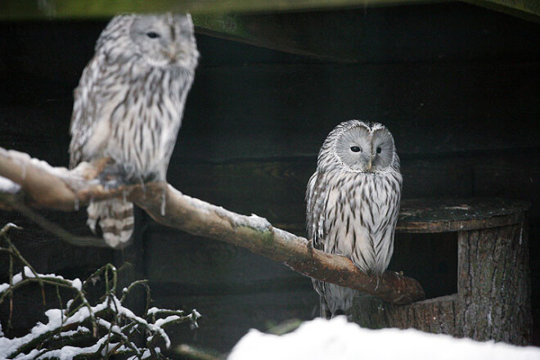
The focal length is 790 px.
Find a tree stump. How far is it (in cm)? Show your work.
Location: (477, 272)
Endpoints: (416, 328), (529, 205)
Apparent size = √((529 − 416)² + (328 − 205)²) = 167 px
Physical size ≈ 48.9 cm
Depth = focal length × physical size / apparent size = 790 × 48.9 / 167 = 231.3 cm
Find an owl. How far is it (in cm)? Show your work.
Location: (132, 107)
Endpoints: (105, 241), (155, 15)
Apparent size = √((155 − 105)² + (241 − 15)²) = 231 px
Physical size ≈ 51.0 cm
Depth = focal length × physical size / apparent size = 790 × 51.0 / 231 = 174.4 cm
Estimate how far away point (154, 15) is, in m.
1.707
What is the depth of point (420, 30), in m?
2.570
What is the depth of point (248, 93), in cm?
255.9
